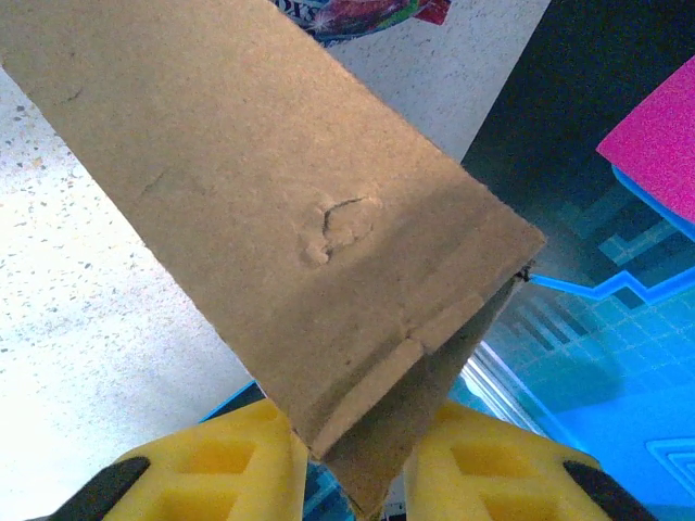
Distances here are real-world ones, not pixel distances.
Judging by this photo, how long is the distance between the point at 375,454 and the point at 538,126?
0.496 metres

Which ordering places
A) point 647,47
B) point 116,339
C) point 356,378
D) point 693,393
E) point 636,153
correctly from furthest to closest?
point 693,393, point 647,47, point 116,339, point 636,153, point 356,378

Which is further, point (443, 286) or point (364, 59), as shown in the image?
point (364, 59)

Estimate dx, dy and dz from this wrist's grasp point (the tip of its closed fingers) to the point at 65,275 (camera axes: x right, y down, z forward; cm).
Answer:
(-15.9, -2.6, 14.2)

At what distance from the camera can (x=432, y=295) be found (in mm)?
67

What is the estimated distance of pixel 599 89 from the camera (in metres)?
0.404

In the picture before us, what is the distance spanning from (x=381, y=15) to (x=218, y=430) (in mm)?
179

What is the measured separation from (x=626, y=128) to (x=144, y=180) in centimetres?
21.4

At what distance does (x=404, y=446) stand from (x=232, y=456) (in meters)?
0.029

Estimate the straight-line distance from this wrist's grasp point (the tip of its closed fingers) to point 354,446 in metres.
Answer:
0.027

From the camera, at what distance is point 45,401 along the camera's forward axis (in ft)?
1.061

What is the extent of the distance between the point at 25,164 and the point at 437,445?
19.1cm

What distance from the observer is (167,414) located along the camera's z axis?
57.1 cm

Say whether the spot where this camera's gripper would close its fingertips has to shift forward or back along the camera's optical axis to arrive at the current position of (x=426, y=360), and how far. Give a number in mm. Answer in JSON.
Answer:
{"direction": "back", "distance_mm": 25}

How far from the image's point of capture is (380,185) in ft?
0.238

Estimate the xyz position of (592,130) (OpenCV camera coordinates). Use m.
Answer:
(0.252, -0.133, 0.432)

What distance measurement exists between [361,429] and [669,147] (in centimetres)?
20.6

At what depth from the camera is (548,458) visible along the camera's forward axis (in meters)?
0.062

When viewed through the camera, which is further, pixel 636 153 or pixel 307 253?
pixel 636 153

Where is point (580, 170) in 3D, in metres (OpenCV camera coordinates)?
(0.260, -0.099, 0.468)

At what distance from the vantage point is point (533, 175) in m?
0.520

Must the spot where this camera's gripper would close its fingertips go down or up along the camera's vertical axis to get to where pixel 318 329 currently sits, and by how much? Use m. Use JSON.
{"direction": "up", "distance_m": 0.023}

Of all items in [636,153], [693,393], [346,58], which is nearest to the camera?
[636,153]

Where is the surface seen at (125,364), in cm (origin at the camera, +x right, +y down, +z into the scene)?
(-19.6, 9.2, 37.0)

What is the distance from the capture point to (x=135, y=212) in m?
0.075

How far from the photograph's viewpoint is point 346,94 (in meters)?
0.077

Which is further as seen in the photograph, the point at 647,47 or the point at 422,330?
the point at 647,47
